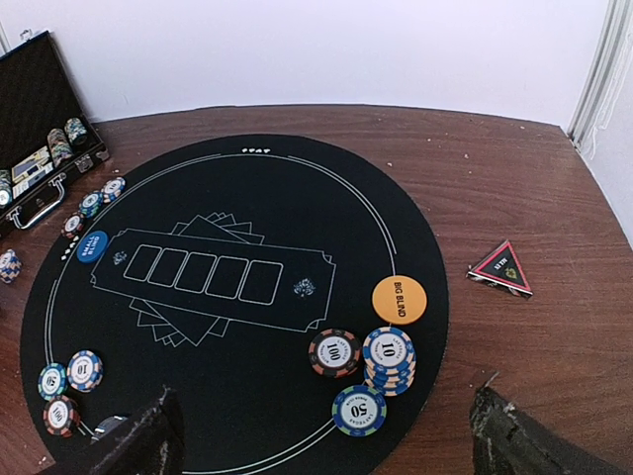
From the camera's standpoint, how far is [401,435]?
0.213 meters

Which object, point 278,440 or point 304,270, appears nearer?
point 278,440

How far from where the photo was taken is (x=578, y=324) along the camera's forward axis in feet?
0.830

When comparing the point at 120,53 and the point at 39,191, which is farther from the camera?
the point at 120,53

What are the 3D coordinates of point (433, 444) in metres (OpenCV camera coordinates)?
(0.084, 0.156, 0.207)

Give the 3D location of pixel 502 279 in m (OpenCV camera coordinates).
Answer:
(0.172, 0.042, 0.285)

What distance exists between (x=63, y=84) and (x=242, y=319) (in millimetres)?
631

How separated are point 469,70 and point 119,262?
0.563 metres

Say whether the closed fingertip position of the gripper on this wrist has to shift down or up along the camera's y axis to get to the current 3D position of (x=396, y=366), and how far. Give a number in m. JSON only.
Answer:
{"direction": "down", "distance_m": 0.045}

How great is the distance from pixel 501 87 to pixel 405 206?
1.026 feet

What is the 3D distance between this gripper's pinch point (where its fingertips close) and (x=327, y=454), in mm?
156

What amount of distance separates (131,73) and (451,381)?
0.687m

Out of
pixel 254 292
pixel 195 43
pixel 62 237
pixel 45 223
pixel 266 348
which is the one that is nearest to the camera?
pixel 266 348

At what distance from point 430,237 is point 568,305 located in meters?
0.163

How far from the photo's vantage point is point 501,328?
26.3cm

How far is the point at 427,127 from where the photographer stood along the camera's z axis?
0.470 m

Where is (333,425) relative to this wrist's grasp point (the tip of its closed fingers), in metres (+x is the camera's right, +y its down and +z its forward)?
(0.008, 0.087, 0.131)

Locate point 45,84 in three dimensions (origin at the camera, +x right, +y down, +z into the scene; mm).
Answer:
(-553, -302, 467)

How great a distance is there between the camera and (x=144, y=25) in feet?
1.454

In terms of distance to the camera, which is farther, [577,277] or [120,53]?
[120,53]

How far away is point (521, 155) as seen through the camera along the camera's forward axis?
42.0 cm

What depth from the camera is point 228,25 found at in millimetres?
446

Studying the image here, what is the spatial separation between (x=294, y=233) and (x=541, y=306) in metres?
0.262

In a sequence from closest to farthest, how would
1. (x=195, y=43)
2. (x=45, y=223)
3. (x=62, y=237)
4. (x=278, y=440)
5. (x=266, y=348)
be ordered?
(x=278, y=440), (x=266, y=348), (x=62, y=237), (x=45, y=223), (x=195, y=43)

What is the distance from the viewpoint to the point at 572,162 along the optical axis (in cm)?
40.9

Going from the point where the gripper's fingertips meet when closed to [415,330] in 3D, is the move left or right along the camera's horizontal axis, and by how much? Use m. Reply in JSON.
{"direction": "right", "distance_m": 0.078}

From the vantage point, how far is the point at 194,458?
0.675ft
